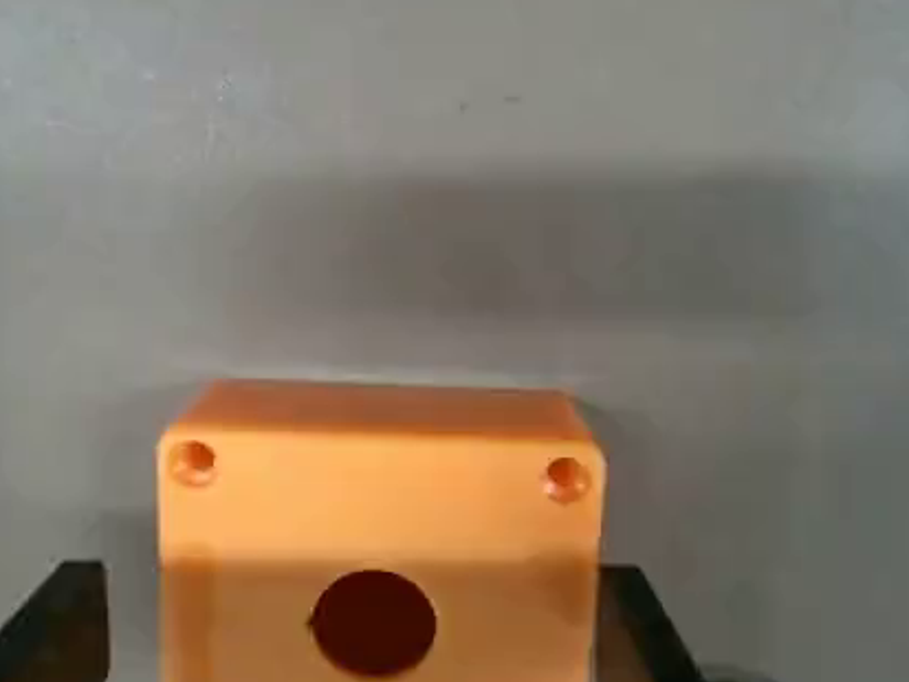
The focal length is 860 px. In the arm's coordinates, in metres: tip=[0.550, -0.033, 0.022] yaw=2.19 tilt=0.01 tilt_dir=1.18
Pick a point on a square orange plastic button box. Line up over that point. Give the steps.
Square orange plastic button box: pixel (381, 548)
Going straight down, the gripper lands at: (357, 575)
Offset right in the image ≈ 0.004 m
Offset up in the image ≈ 0.009 m
Image right, in the arm's axes = (cos(yaw), sin(yaw)) = (cos(2.19), sin(2.19)) = (-0.580, 0.814)
Image up, in the arm's axes = (-sin(yaw), cos(yaw)) = (-0.814, -0.580)
Move = offset right × image right + offset up × image up = 0.004 × (-0.580, 0.814) + 0.009 × (-0.814, -0.580) = (-0.010, -0.002) m
New position = tip + move = (0.550, -0.033) + (-0.010, -0.002) = (0.540, -0.035) m
Distance to move = √((-0.010)² + (-0.002)²) = 0.010 m
Lined up before moving (within 0.02 m)? 0.010 < 0.02, so yes
